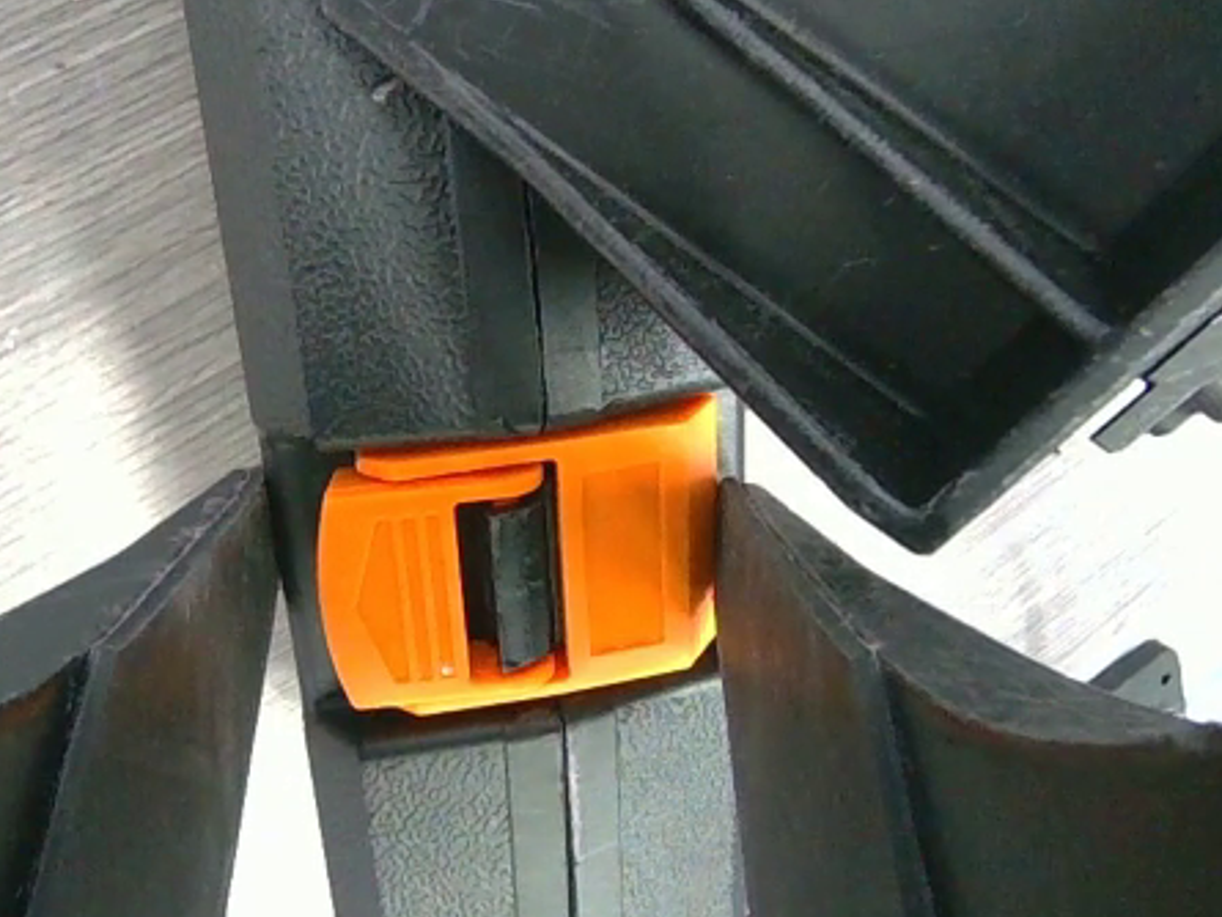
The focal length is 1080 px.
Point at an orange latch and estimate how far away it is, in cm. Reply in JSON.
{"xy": [641, 473], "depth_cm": 13.1}
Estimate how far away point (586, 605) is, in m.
0.133
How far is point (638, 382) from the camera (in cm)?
12.9
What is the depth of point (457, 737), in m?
0.134
